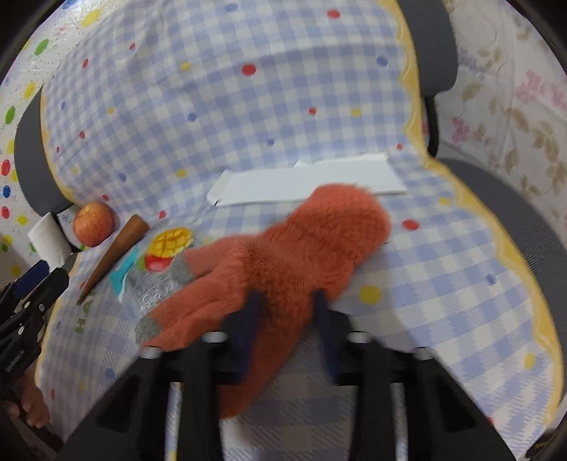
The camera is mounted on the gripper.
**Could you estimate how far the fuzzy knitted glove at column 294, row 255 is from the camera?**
The camera is 13.5 cm from the fuzzy knitted glove at column 294, row 255.

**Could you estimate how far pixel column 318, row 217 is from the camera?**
The camera is 14.9 cm from pixel column 318, row 217.

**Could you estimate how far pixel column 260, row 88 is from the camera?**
The camera is 20.3 cm from pixel column 260, row 88.

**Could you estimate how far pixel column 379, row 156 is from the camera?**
The camera is 24.9 cm from pixel column 379, row 156.

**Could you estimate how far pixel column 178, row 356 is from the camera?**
The camera is 7.0 cm from pixel column 178, row 356.

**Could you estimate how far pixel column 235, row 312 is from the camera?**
The camera is 9.4 cm from pixel column 235, row 312.

